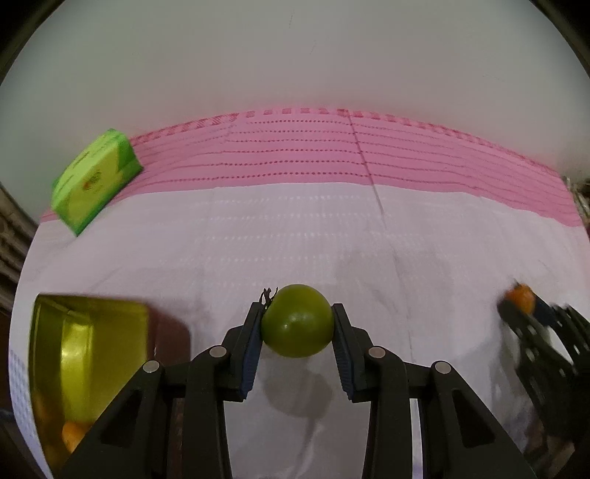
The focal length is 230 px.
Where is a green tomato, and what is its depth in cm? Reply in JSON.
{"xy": [298, 321], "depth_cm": 9.6}
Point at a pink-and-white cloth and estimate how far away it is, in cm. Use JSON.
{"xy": [410, 221], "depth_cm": 18.1}
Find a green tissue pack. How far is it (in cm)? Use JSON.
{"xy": [109, 165], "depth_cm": 18.7}
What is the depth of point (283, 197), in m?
0.196
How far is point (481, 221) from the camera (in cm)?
18.0
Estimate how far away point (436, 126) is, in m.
0.268
